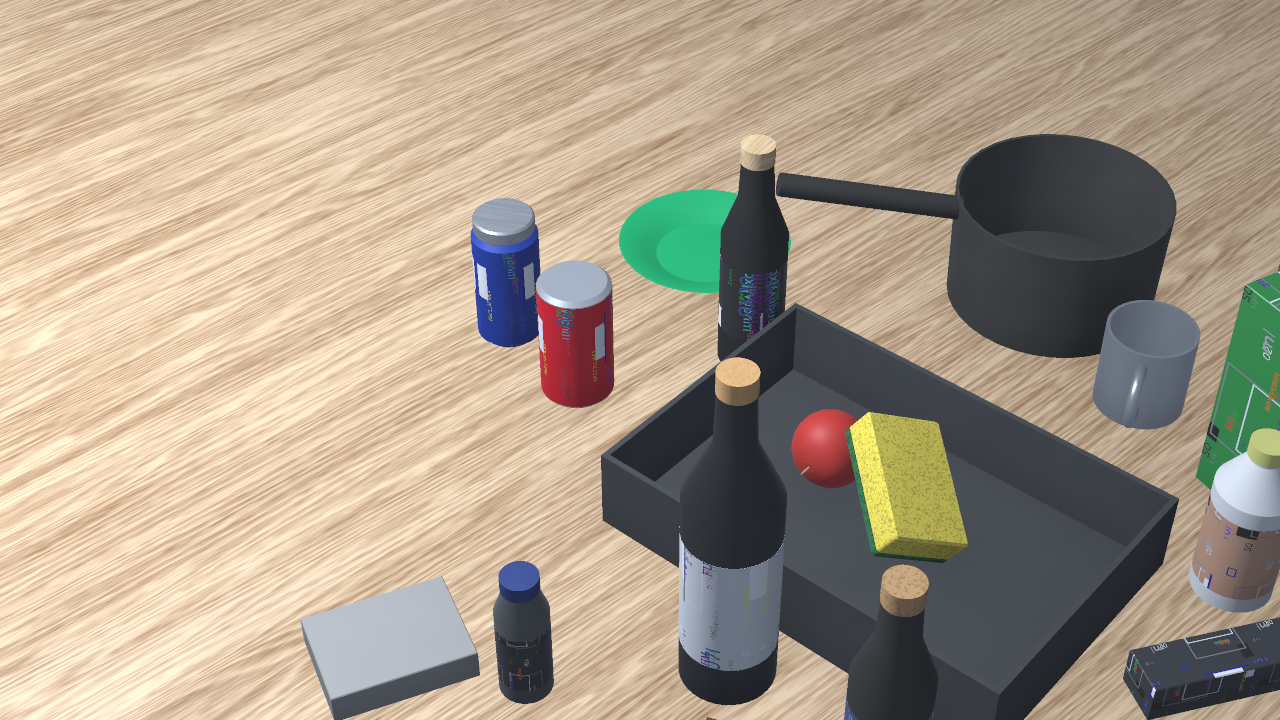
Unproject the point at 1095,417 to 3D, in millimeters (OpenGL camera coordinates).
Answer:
(404, -51, -1666)

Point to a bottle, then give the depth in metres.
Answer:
(895, 655), 1.229 metres

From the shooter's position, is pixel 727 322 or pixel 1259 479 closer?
pixel 1259 479

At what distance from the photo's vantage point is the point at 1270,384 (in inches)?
58.37

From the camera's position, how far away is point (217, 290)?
1.81 meters

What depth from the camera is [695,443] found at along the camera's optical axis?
163.0 centimetres

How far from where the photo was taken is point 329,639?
1.44 m

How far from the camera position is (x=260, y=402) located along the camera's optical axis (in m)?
1.69

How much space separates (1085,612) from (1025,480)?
0.19 m

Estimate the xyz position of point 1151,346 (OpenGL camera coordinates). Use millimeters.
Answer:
(460, 12, -1689)

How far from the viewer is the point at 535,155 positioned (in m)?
1.98

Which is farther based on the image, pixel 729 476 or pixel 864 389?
pixel 864 389

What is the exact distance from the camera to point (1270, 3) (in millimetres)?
2215

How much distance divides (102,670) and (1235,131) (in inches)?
50.64

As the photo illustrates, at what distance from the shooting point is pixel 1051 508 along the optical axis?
62.04 inches

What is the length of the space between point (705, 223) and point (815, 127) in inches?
8.53

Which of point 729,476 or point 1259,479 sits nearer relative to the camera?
point 729,476

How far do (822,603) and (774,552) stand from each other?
0.355ft
